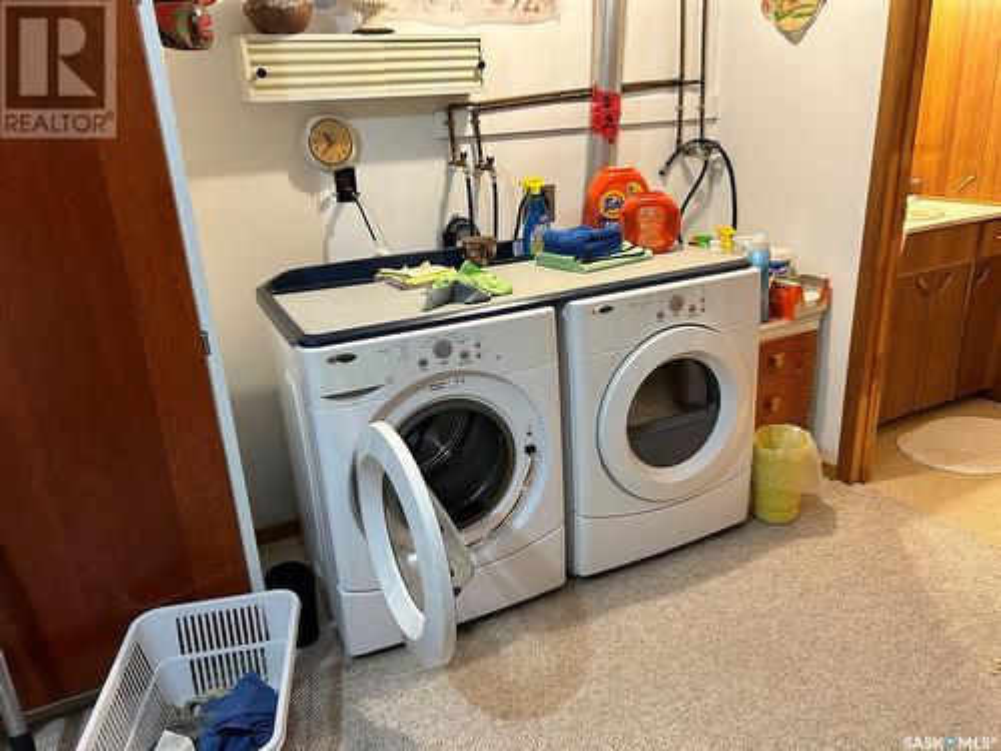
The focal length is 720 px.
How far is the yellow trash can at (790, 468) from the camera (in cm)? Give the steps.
Endpoints: (786, 424), (786, 523)
Real size ≈ 31.0 cm
Apparent size = 523 − 424 = 99 px
Depth = focal length × real size / apparent size = 720 × 31.0 / 99 = 225.5 cm
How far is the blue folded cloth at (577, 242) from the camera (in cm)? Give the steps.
Endpoints: (542, 246), (623, 241)
Real size ≈ 23.0 cm
Apparent size = √((623 − 542)² + (246 − 241)²) = 81 px
Depth = focal length × real size / apparent size = 720 × 23.0 / 81 = 204.4 cm
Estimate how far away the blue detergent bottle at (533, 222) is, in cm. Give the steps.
Endpoints: (538, 177), (531, 257)
Real size ≈ 25.1 cm
Apparent size = √((538 − 531)² + (257 − 177)²) = 80 px
Depth = focal length × real size / apparent size = 720 × 25.1 / 80 = 225.9 cm
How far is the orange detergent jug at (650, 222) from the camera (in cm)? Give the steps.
Endpoints: (654, 190), (654, 253)
Real size ≈ 19.4 cm
Apparent size = 253 − 190 = 63 px
Depth = focal length × real size / apparent size = 720 × 19.4 / 63 = 221.7 cm
